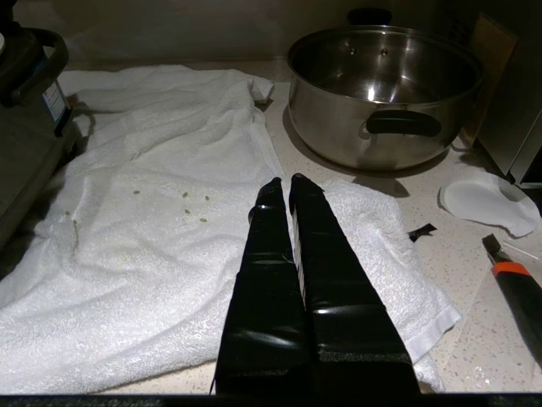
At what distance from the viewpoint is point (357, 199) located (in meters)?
0.324

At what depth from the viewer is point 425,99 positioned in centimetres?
55.4

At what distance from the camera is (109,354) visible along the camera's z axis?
29.6 cm

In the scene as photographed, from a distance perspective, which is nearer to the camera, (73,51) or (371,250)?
(371,250)

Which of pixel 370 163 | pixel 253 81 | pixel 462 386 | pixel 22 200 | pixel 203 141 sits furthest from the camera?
pixel 253 81

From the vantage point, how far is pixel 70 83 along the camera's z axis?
62.3 cm

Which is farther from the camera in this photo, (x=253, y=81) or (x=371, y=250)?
(x=253, y=81)

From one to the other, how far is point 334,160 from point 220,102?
0.703 feet

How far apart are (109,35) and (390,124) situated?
0.537 m

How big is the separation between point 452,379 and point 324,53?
0.459m

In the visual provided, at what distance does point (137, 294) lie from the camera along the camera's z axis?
13.34 inches

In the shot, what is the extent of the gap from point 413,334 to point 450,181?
0.263m

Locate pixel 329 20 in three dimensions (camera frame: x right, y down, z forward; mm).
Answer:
(102, -319, 636)

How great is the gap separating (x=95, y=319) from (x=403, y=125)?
13.86 inches

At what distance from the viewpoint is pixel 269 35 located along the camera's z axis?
2.144 ft

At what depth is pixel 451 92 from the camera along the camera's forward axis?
51.5 cm

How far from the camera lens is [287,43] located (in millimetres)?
665

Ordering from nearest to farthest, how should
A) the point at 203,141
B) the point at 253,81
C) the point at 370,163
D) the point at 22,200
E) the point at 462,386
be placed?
the point at 462,386, the point at 22,200, the point at 370,163, the point at 203,141, the point at 253,81

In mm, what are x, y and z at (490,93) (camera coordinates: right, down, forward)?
(283, -141, 472)

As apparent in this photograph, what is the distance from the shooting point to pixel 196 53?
67.2 cm

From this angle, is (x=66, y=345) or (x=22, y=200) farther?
(x=22, y=200)

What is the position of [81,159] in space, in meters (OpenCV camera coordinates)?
(-0.250, -0.057, 0.473)

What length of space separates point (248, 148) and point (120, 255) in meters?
0.231
